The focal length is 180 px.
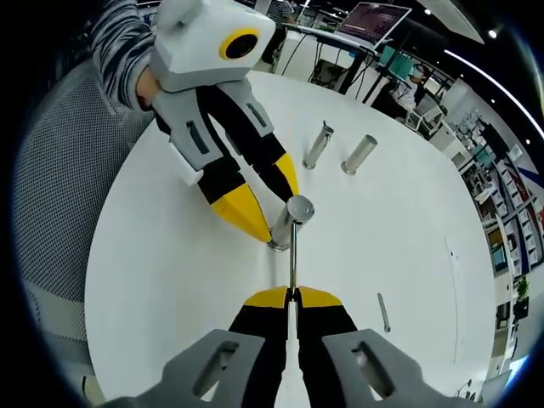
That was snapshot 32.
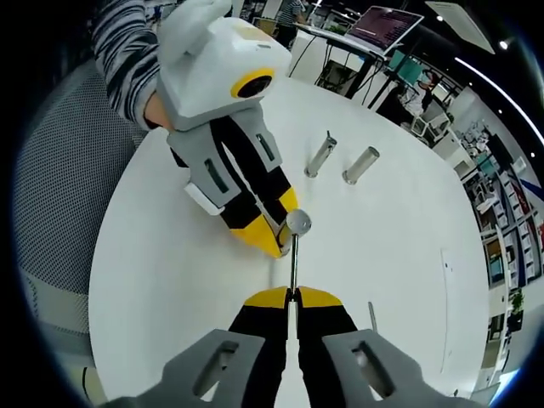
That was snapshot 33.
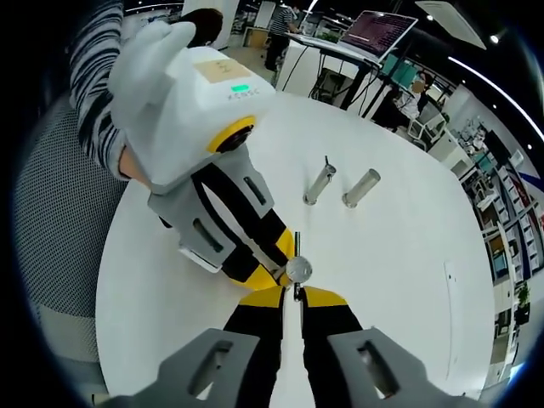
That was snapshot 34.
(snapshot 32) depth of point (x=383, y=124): 16.3 inches
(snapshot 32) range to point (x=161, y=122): 3.5 inches
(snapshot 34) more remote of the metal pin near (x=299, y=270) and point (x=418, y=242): Point (x=418, y=242)
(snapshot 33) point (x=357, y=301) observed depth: 6.9 inches
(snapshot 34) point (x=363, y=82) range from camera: 56.0 inches
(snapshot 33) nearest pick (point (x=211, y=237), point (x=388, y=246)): Point (x=211, y=237)
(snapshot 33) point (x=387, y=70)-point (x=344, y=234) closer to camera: Point (x=344, y=234)
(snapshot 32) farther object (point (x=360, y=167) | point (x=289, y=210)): Point (x=360, y=167)
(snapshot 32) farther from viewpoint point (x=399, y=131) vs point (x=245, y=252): Point (x=399, y=131)
